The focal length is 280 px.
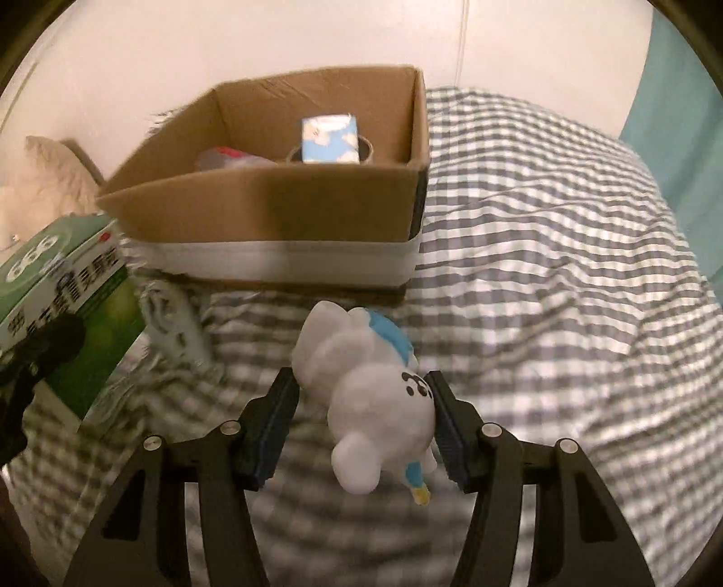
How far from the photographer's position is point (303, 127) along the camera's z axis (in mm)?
214

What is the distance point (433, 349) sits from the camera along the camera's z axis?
156 mm

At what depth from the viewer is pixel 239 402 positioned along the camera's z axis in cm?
14.5

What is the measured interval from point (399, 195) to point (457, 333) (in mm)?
93

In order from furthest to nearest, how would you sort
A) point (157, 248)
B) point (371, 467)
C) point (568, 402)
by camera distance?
point (157, 248) > point (568, 402) > point (371, 467)

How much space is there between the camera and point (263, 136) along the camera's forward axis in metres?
0.24

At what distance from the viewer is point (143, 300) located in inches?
7.29

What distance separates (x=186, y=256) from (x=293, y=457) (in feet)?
0.44

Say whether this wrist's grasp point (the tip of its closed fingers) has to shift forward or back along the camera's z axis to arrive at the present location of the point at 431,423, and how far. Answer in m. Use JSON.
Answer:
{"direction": "back", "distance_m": 0.048}

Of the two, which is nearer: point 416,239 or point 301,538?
point 301,538

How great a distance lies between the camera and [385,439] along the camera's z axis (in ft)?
0.23

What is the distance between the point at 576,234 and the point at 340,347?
0.788 ft

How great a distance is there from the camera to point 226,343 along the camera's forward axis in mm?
170

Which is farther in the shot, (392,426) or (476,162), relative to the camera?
(476,162)

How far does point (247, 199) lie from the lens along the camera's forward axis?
4.27 inches

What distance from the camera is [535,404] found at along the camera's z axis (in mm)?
117

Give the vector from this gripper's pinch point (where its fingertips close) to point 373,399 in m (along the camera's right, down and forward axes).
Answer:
(0.002, -0.010, -0.057)

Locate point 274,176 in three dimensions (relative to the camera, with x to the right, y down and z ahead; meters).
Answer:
(-0.034, -0.049, 0.098)

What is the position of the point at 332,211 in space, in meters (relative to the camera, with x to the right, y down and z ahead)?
(-0.012, -0.038, 0.112)

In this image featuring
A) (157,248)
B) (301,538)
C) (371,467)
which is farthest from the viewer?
(157,248)

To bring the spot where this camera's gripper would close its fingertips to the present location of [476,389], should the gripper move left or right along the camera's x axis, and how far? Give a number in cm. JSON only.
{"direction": "right", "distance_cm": 5.8}

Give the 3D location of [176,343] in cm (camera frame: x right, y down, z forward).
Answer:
(-12.8, 2.8, 16.1)

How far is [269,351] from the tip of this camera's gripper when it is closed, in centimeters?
6.8

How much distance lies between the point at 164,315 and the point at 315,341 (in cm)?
16.8

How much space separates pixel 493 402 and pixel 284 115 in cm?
29.2

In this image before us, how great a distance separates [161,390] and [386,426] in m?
0.16

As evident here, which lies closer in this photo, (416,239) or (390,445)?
(390,445)
